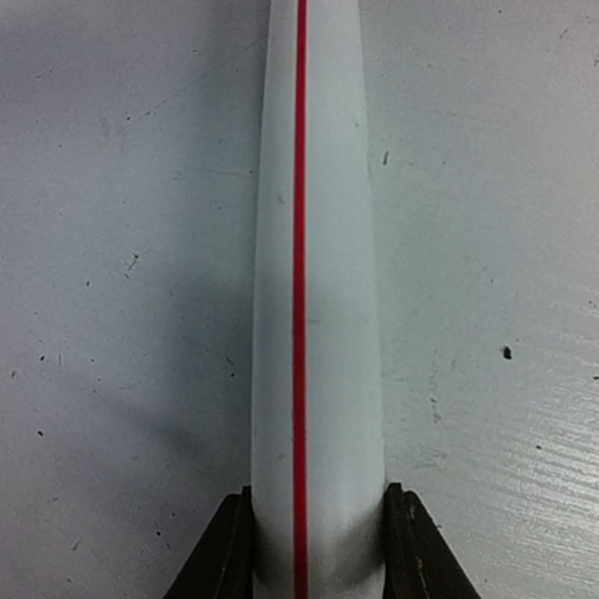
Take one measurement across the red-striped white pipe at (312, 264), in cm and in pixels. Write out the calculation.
Real span: about 2.5 cm
Edges: (256, 264), (373, 264)
Span in the image = 373 - 256 = 117 px
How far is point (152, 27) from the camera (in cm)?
16.6
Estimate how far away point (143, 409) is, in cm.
11.4
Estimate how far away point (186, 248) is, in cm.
12.7
